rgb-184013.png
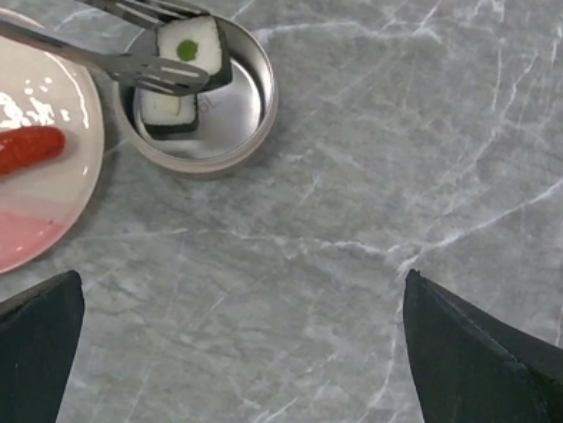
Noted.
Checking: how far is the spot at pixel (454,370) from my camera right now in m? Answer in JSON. {"estimate_m": 0.109}
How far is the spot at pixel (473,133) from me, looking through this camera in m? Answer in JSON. {"estimate_m": 0.469}
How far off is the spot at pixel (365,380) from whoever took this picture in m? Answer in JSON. {"estimate_m": 0.426}
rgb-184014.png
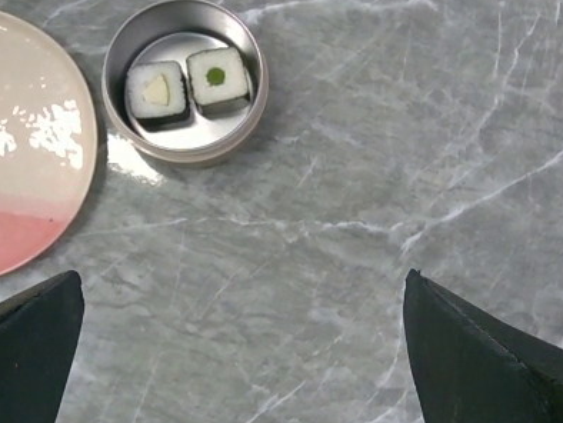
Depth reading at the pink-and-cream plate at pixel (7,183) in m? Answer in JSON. {"estimate_m": 0.410}
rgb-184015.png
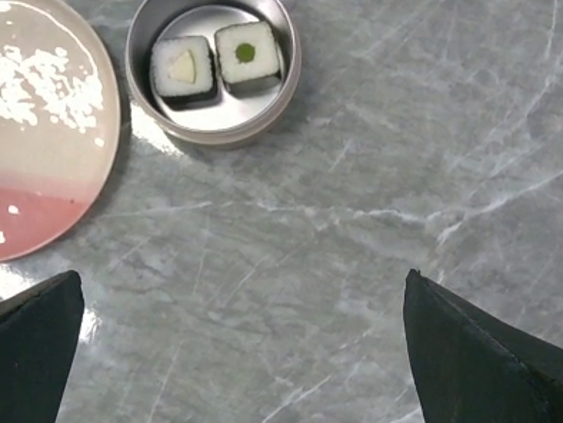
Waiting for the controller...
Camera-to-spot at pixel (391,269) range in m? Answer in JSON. {"estimate_m": 0.409}
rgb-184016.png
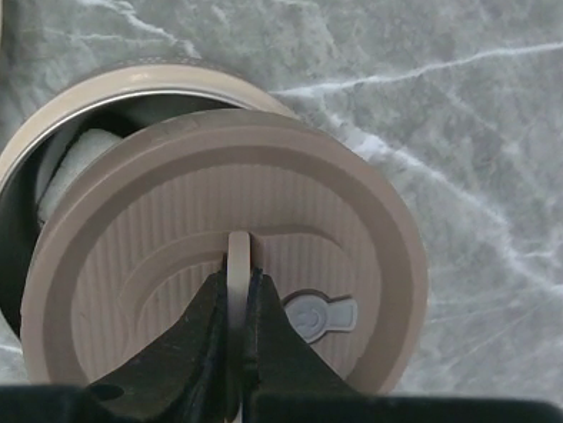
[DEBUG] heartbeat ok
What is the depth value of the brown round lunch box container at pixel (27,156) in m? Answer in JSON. {"estimate_m": 0.156}
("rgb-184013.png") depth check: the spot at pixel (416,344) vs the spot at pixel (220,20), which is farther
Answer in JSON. {"estimate": "spot at pixel (220,20)"}
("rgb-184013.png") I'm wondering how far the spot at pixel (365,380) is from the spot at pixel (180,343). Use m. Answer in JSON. {"estimate_m": 0.142}
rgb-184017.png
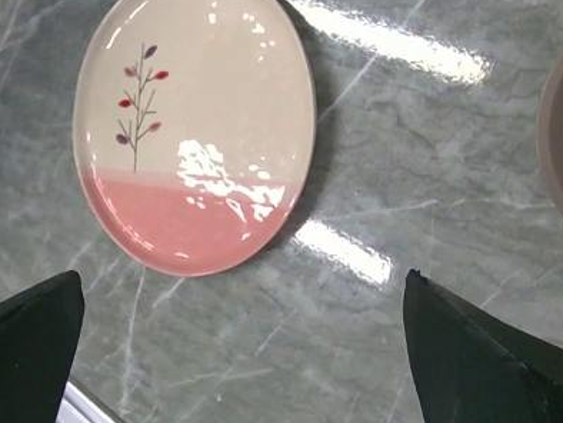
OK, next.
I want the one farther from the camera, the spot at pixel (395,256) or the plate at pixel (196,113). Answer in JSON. {"estimate": "plate at pixel (196,113)"}
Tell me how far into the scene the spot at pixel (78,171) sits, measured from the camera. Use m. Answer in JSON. {"estimate_m": 0.431}
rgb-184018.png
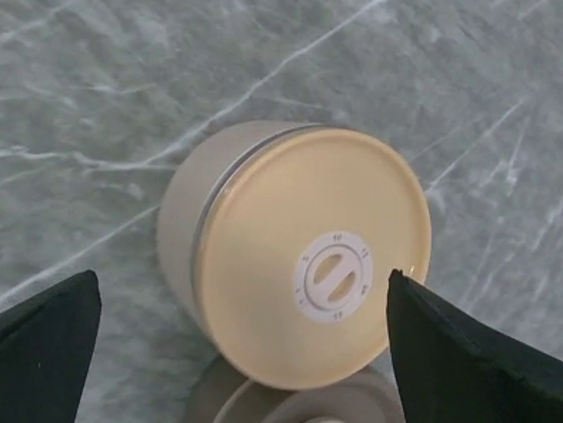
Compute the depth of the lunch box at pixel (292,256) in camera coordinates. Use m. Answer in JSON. {"estimate_m": 0.236}
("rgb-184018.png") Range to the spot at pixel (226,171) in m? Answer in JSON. {"estimate_m": 0.228}
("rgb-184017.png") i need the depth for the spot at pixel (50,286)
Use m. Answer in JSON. {"estimate_m": 0.128}
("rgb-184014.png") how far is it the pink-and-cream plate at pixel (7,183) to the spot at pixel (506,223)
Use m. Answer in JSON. {"estimate_m": 0.383}
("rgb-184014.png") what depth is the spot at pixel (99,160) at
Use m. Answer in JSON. {"estimate_m": 0.425}
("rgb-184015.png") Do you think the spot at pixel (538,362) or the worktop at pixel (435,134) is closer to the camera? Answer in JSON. {"estimate": "spot at pixel (538,362)"}
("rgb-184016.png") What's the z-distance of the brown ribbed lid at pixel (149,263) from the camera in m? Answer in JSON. {"estimate_m": 0.149}
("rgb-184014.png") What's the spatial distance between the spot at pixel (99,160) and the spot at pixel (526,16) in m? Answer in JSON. {"estimate_m": 0.363}
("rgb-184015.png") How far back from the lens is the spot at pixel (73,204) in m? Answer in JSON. {"estimate_m": 0.395}
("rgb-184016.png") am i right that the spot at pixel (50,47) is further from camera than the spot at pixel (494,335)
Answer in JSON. {"estimate": false}
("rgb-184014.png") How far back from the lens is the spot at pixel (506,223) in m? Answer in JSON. {"estimate_m": 0.445}
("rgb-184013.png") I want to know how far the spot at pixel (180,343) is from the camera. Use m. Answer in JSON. {"estimate_m": 0.413}
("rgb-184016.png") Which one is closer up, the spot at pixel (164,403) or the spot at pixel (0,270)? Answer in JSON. {"estimate": "spot at pixel (164,403)"}
